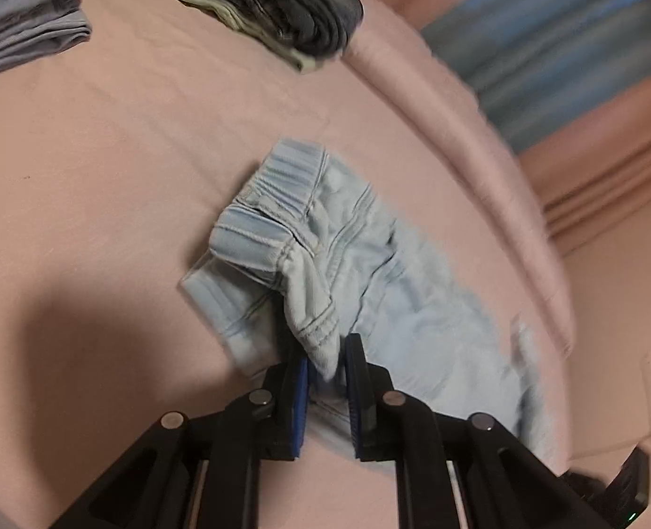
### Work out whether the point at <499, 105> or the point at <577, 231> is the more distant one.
point at <577, 231>

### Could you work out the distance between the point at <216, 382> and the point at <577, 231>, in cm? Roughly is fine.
200

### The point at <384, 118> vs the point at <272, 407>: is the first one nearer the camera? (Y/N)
N

